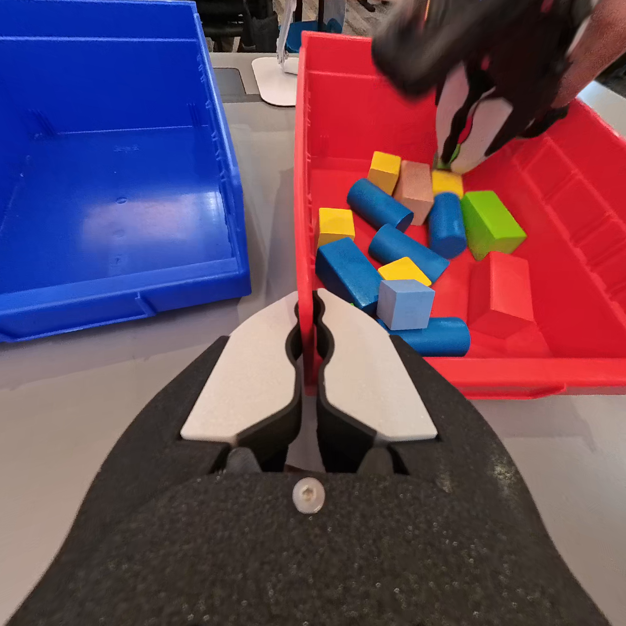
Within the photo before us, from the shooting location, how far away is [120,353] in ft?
0.59

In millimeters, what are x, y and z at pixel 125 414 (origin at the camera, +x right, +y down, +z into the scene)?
(-117, 63, 163)

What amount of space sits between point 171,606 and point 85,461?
16.2cm

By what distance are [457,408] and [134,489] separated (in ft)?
0.25

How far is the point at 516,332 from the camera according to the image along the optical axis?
0.20m

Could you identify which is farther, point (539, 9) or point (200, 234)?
point (200, 234)

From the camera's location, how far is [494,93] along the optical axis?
18.5cm

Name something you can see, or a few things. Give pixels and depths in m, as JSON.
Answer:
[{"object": "table", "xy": [84, 423], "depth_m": 0.159}]

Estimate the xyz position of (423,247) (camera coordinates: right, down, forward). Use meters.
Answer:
(0.090, -0.053, 0.214)

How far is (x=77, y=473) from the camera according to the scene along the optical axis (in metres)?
0.15

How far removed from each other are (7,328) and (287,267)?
0.577 ft

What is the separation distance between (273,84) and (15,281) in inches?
16.30

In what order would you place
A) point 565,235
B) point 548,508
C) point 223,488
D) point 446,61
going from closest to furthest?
1. point 223,488
2. point 446,61
3. point 548,508
4. point 565,235

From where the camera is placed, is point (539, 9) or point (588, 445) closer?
point (539, 9)

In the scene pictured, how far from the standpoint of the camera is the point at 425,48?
0.13 metres

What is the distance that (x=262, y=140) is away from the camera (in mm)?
328

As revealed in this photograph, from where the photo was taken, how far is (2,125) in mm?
249

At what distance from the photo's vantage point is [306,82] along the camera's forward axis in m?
0.24
